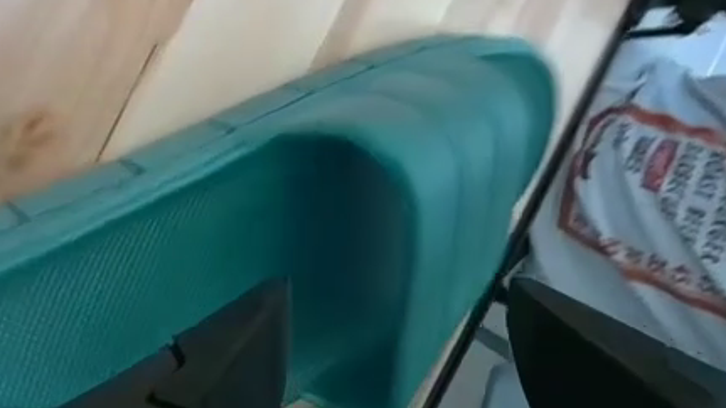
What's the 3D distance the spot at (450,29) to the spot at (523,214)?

Roughly 6 in

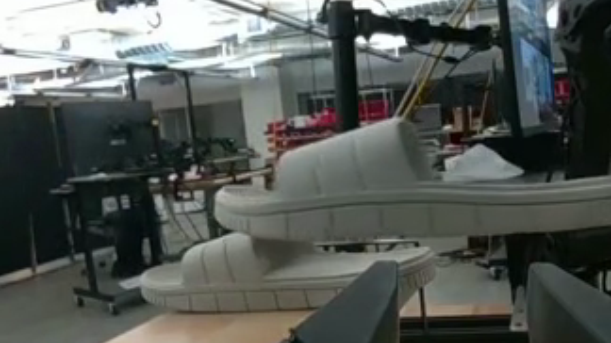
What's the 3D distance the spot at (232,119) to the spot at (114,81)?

Roughly 43 in

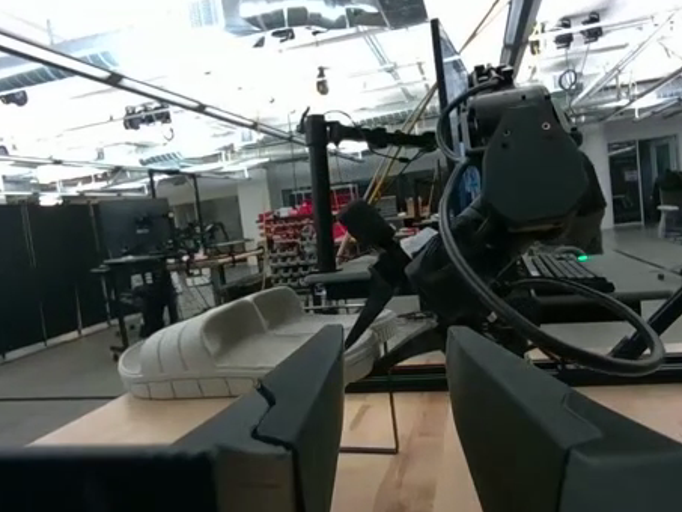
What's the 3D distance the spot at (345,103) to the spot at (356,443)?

Roughly 184 in

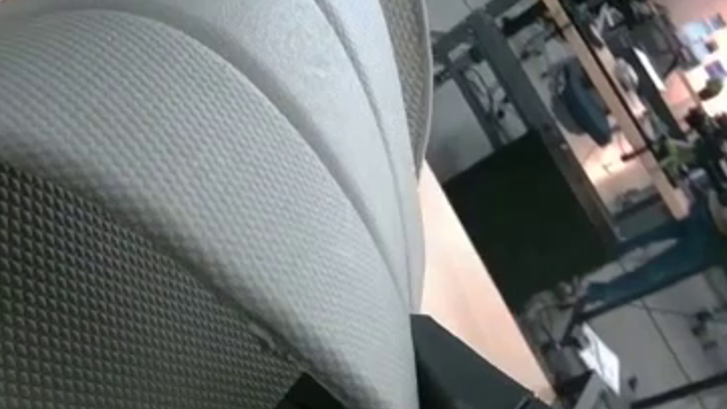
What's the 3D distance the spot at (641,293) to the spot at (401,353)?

Roughly 133 in

